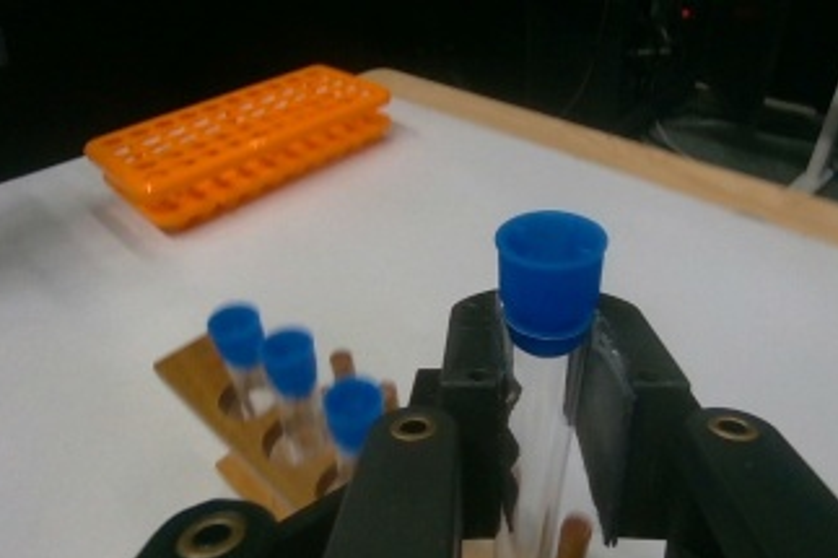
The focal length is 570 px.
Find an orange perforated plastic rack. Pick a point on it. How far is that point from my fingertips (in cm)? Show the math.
Where the fingertips would meet: at (528, 343), depth ≈ 11.2 cm
Orange perforated plastic rack: at (201, 159), depth ≈ 44.2 cm
Ahead = object depth − fingertip depth = 44.2 − 11.2 = 33.0 cm
Right of the fingertips ≈ -23.2 cm
Down from the fingertips ≈ -12.5 cm
Straight-line distance = √(ahead² + right² + down²) = √(33.0² + (-23.2)² + (-12.5)²) = 42.2 cm
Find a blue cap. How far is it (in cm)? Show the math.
Location: (551, 242)
Edge pixels: (551, 211), (551, 354)
Span in pixels = 354 − 211 = 143 px
Actual span ≈ 1.9 cm
Depth = focal length × actual span / span in pixels = 570 × 1.9 / 143 = 7.6 cm
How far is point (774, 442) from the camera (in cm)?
6.7
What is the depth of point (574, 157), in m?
0.517
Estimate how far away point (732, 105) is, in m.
1.764
